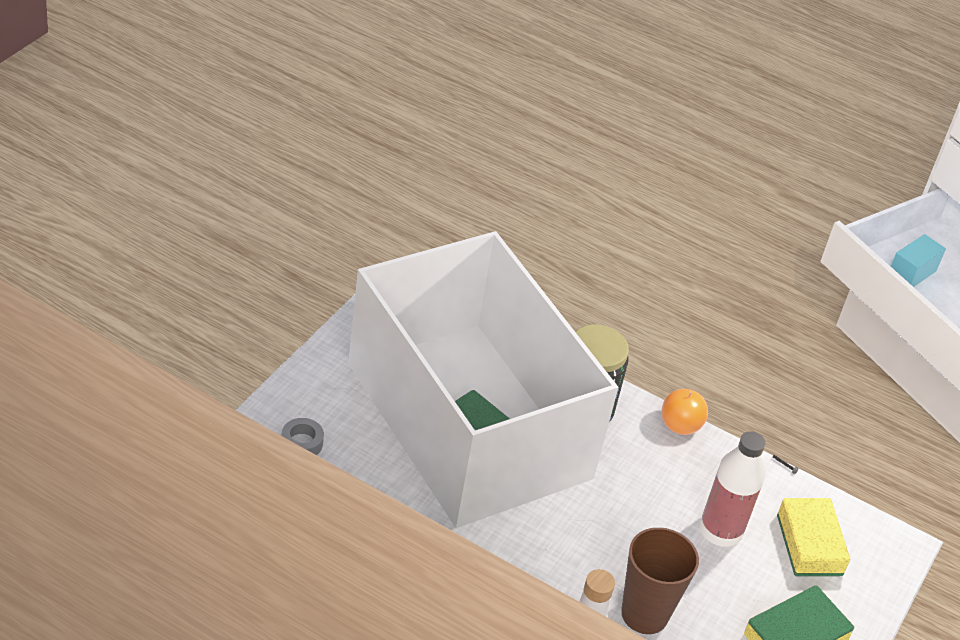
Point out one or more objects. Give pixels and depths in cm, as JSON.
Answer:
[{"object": "sponge", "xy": [813, 537], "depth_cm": 206.2}, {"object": "cup", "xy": [660, 563], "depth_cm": 196.8}]

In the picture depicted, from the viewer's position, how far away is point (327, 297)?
10.629 ft

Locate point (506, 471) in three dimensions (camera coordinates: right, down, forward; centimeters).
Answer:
(3.2, 18.1, 201.5)

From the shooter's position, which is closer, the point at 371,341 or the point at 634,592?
the point at 634,592

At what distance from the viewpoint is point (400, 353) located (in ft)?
6.735

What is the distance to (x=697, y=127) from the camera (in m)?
3.783

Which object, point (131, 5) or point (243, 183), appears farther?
point (131, 5)

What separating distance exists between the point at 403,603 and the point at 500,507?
676 millimetres

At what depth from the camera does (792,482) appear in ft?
7.114

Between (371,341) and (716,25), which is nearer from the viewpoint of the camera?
(371,341)

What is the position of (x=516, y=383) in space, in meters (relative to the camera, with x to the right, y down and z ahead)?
(0.048, 0.084, 2.229)

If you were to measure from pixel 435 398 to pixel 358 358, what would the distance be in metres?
0.219

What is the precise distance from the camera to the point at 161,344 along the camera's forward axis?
3096 mm

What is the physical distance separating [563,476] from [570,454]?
0.041m

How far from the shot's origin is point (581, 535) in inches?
81.16

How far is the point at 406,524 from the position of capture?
1.334 meters

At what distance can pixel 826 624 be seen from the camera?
1.975m

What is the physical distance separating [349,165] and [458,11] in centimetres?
65.4
